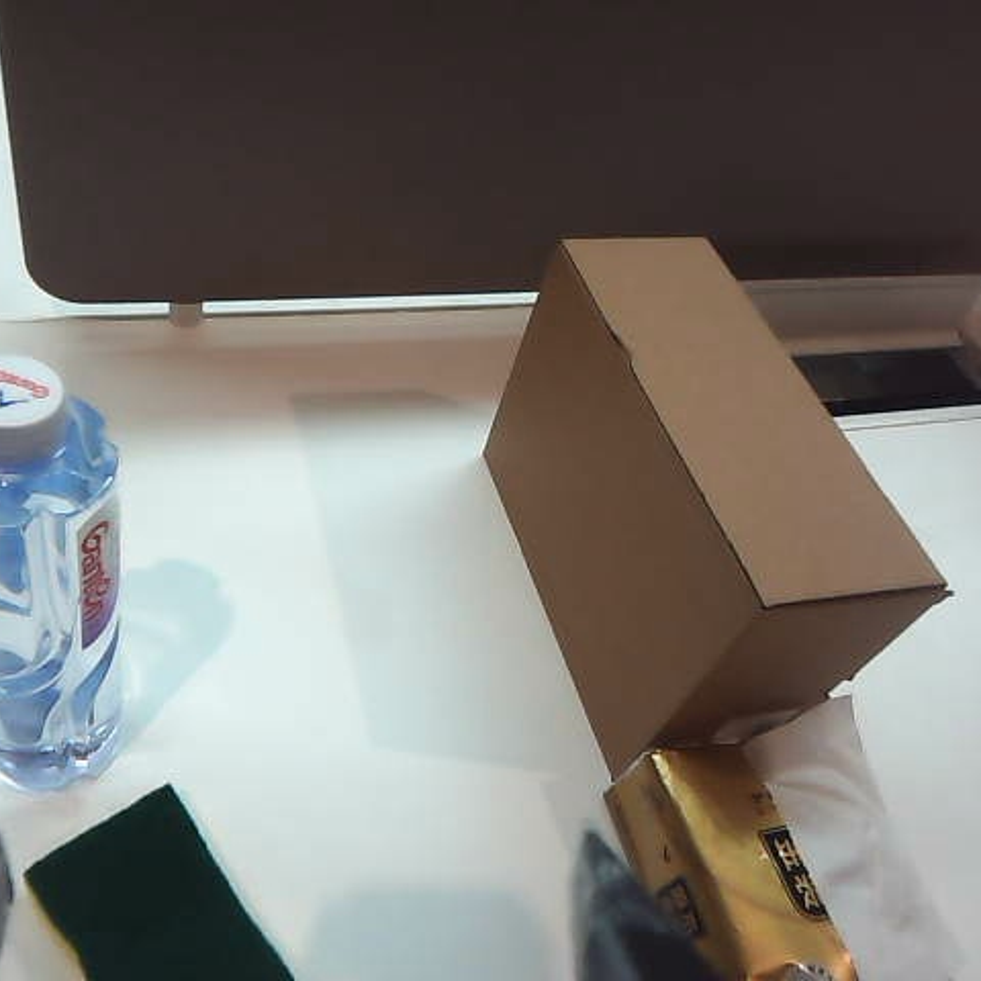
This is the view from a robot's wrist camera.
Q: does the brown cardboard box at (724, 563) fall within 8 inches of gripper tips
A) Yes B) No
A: B
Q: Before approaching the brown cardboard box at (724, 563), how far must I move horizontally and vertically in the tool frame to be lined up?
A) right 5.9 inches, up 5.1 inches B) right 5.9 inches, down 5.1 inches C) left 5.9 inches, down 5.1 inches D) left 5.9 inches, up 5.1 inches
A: B
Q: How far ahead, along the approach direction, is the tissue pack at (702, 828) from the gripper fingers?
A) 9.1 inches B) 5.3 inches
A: A
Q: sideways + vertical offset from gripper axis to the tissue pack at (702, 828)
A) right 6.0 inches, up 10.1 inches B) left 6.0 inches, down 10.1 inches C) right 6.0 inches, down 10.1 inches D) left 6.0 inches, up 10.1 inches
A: C
